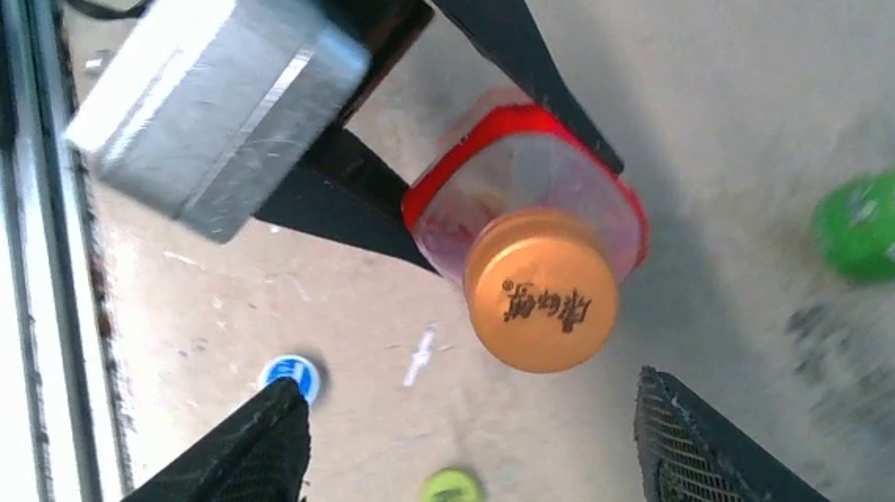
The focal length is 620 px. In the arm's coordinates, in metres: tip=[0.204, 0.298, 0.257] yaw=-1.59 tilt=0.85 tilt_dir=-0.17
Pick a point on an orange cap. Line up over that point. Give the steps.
Orange cap: pixel (542, 291)
Going straight down, the gripper lands at: (396, 420)
Offset right in the picture ≈ 0.016 m
Offset up in the picture ≈ 0.021 m
Picture right, in the arm's axes = (cos(yaw), sin(yaw)) = (cos(-1.59), sin(-1.59)) = (-0.019, -1.000)
Picture up, in the arm's axes = (-sin(yaw), cos(yaw)) = (1.000, -0.019)
Move = offset right × picture right + offset up × picture up = 0.016 × (-0.019, -1.000) + 0.021 × (1.000, -0.019) = (0.021, -0.016) m
Target = tip + move = (0.204, 0.298) + (0.021, -0.016) = (0.225, 0.282) m
Length of the move = √(0.021² + (-0.016)²) = 0.026 m
Already lined up (within 0.02 m)? 0.026 ≥ 0.02, so no
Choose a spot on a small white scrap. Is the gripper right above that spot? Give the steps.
Small white scrap: pixel (420, 358)
Going straight down, the gripper lands at: (396, 420)
Offset right in the picture ≈ 0.012 m
Offset up in the picture ≈ 0.033 m
Picture right, in the arm's axes = (cos(yaw), sin(yaw)) = (cos(-1.59), sin(-1.59)) = (-0.019, -1.000)
Picture up, in the arm's axes = (-sin(yaw), cos(yaw)) = (1.000, -0.019)
Move = offset right × picture right + offset up × picture up = 0.012 × (-0.019, -1.000) + 0.033 × (1.000, -0.019) = (0.033, -0.013) m
Target = tip + move = (0.204, 0.298) + (0.033, -0.013) = (0.237, 0.285) m
Length of the move = √(0.033² + (-0.013)²) = 0.035 m
Lined up (within 0.02 m)? 0.035 ≥ 0.02, so no
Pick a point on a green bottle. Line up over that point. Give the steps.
Green bottle: pixel (891, 223)
Going straight down, the gripper lands at: (396, 420)
Offset right in the picture ≈ 0.271 m
Offset up in the picture ≈ 0.102 m
Picture right, in the arm's axes = (cos(yaw), sin(yaw)) = (cos(-1.59), sin(-1.59)) = (-0.019, -1.000)
Picture up, in the arm's axes = (-sin(yaw), cos(yaw)) = (1.000, -0.019)
Move = offset right × picture right + offset up × picture up = 0.271 × (-0.019, -1.000) + 0.102 × (1.000, -0.019) = (0.097, -0.273) m
Target = tip + move = (0.204, 0.298) + (0.097, -0.273) = (0.301, 0.025) m
Length of the move = √(0.097² + (-0.273)²) = 0.290 m
Already lined up (within 0.02 m)? 0.290 ≥ 0.02, so no
